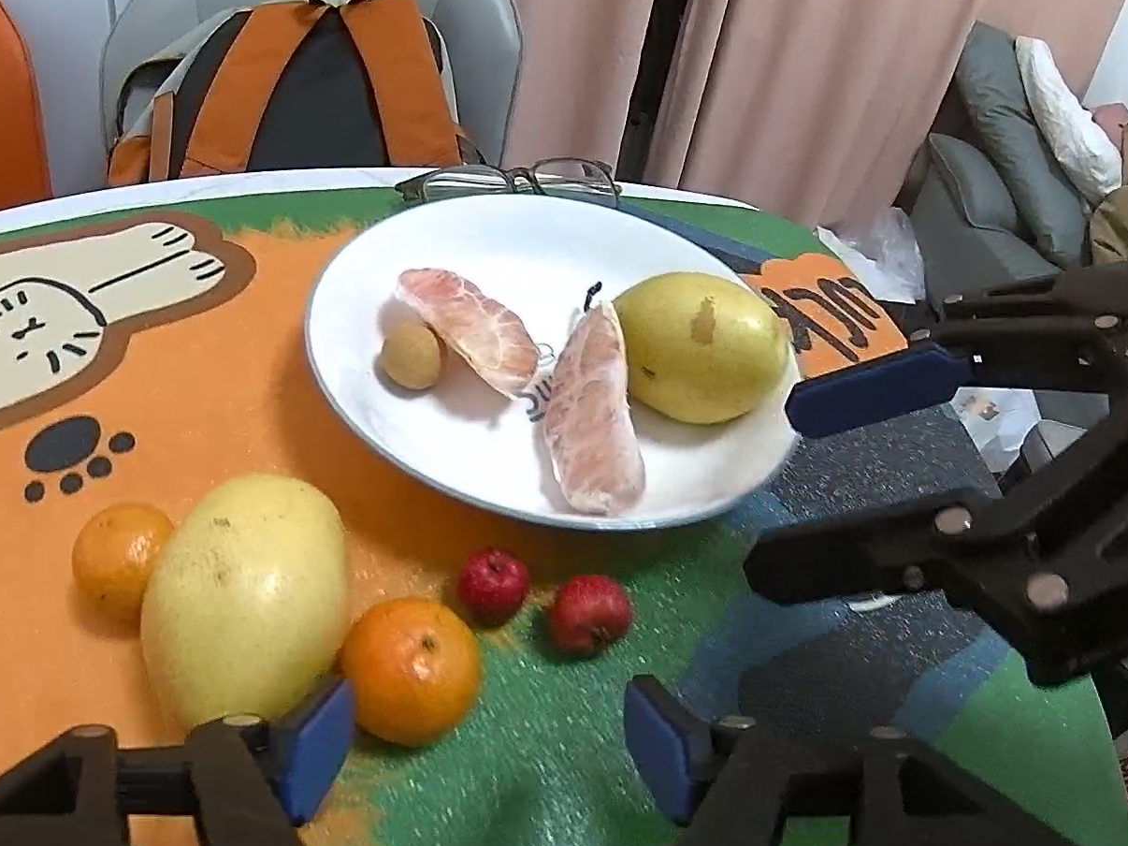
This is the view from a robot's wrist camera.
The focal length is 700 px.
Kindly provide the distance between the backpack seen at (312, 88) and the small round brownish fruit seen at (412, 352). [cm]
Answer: 46.5 cm
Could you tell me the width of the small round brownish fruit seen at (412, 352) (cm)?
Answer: 2.5 cm
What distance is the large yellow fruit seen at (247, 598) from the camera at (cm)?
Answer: 16.6 cm
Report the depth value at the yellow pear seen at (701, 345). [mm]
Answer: 245 mm
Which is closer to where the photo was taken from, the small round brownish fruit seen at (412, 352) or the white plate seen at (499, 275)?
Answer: the small round brownish fruit
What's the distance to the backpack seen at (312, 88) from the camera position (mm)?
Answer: 548 mm
